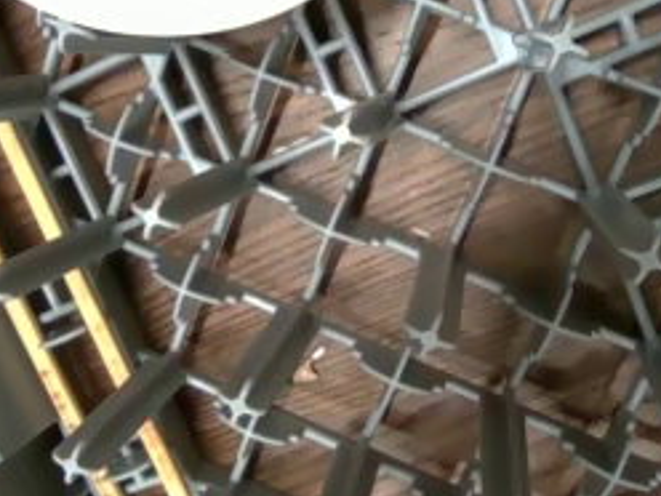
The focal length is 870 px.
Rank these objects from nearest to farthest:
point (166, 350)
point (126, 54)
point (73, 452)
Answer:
1. point (73, 452)
2. point (126, 54)
3. point (166, 350)

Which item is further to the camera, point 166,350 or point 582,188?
point 166,350

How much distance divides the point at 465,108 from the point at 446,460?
125 mm

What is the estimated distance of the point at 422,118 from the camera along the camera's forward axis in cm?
28.1

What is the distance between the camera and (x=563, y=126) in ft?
0.883

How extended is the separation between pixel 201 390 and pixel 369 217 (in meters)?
0.089

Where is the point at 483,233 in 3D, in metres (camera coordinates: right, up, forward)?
(0.050, 0.005, 0.287)

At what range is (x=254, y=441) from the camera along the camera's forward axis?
31.6cm

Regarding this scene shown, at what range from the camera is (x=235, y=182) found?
10.85 inches

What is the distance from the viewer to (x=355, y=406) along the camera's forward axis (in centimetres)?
31.2

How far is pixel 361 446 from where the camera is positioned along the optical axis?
299 millimetres

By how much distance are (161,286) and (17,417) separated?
0.066m

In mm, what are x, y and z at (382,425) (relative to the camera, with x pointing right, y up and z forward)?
(19, -64, 313)

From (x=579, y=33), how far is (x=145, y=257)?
0.162 metres

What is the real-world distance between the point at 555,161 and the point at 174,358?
14.5 cm

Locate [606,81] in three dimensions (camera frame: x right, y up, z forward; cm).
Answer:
(8.5, 5.1, 26.9)

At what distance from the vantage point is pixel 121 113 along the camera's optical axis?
29.4 centimetres

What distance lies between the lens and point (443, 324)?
224mm

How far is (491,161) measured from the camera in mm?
276

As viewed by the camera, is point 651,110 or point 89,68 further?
point 89,68

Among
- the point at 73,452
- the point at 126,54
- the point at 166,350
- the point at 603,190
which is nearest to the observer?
the point at 73,452

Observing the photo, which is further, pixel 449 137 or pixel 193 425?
pixel 193 425

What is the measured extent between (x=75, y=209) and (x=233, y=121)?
0.065m
